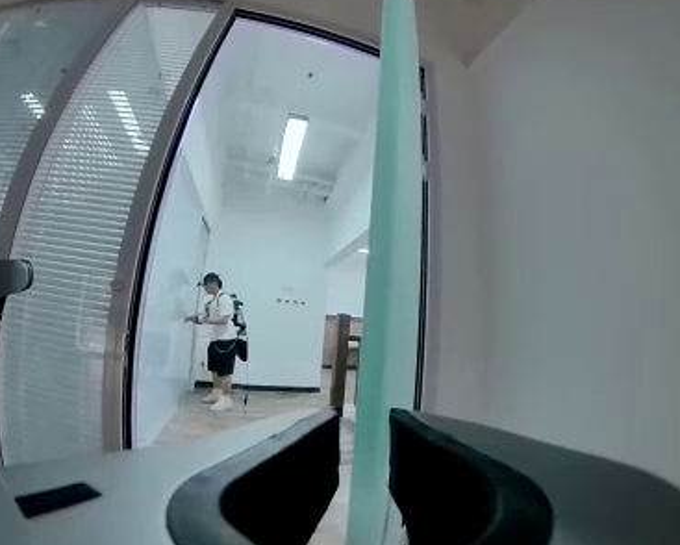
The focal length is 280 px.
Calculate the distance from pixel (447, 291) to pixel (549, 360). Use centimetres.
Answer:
41.5 cm.
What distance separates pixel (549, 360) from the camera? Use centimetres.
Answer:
71.5 cm.
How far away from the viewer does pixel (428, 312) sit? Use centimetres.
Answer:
92.7 cm.
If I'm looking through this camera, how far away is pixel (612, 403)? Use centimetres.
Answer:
50.1 cm.
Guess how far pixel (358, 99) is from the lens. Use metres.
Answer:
2.895 m.
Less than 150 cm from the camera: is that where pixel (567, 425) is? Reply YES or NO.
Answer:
YES.
